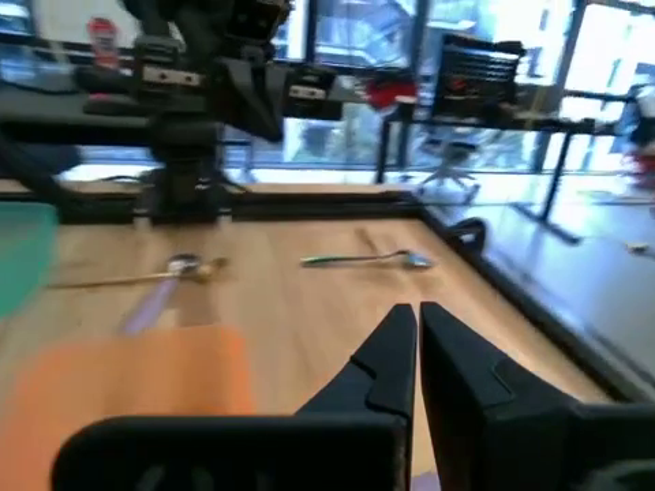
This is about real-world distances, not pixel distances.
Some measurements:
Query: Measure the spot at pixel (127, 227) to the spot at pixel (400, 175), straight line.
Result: It's about 127.3 inches.
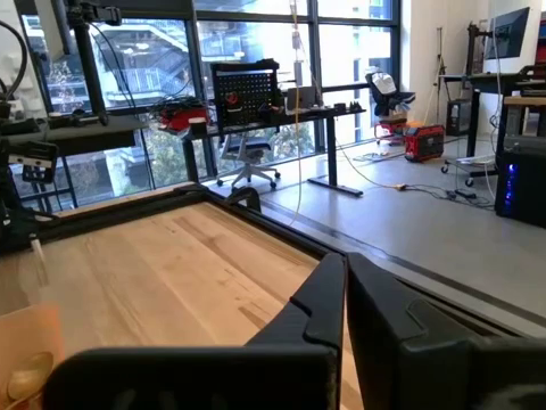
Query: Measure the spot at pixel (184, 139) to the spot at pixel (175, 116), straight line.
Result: It's about 6.4 inches.
